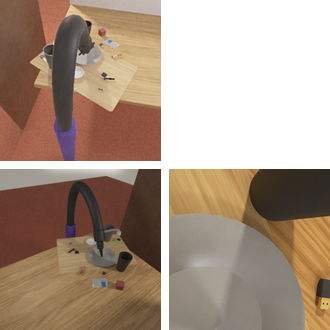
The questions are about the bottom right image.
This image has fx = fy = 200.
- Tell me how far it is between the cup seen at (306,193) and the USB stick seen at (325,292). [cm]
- I get 13.1 centimetres.
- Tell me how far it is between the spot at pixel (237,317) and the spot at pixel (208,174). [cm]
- I get 12.3 centimetres.
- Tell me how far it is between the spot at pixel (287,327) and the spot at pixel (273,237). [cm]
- I get 8.5 centimetres.
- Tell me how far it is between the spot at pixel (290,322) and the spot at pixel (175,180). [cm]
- I get 15.6 centimetres.
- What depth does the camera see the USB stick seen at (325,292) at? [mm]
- 210 millimetres.
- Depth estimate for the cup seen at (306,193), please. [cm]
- About 11.5 centimetres.
